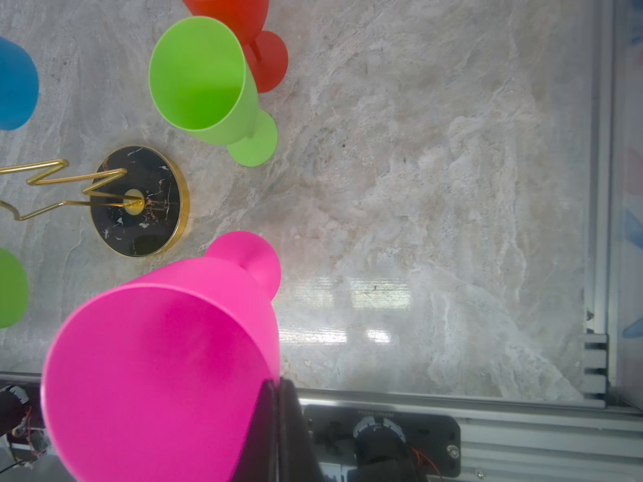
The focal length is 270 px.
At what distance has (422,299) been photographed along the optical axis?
1.239 feet

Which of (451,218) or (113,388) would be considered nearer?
(113,388)

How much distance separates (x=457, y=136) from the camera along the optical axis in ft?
1.20

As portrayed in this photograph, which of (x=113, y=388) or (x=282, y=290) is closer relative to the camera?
(x=113, y=388)

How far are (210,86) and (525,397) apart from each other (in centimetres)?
50.5

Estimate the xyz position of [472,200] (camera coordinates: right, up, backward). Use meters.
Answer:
(0.184, 0.047, -0.370)

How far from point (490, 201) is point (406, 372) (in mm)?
231

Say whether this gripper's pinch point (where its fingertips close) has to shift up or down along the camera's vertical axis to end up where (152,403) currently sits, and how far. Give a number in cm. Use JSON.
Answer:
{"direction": "down", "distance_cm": 2.2}

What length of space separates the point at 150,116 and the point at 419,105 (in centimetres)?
37.9

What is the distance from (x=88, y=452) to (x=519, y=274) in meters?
0.44

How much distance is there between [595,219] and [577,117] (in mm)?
114

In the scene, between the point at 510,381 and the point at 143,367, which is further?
the point at 510,381

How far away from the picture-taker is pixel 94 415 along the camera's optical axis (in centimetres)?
9.8

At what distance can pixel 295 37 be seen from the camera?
1.191 ft

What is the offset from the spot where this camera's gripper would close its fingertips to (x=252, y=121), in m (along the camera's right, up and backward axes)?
(-0.053, 0.157, -0.156)

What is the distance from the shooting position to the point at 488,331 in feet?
1.24

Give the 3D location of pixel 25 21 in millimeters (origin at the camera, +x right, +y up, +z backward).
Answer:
(-479, 335, -369)

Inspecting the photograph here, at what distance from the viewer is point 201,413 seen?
0.411 feet

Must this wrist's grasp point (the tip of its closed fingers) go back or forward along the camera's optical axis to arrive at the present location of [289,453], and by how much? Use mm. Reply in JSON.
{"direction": "back", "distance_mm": 32}

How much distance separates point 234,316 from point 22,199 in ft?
1.86

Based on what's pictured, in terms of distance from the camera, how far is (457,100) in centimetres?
36.4

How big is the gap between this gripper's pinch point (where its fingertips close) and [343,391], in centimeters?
32.9

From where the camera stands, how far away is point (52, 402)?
0.08 m

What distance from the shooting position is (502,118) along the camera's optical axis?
365 mm

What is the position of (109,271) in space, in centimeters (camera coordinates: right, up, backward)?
(-34.0, -4.6, -38.7)
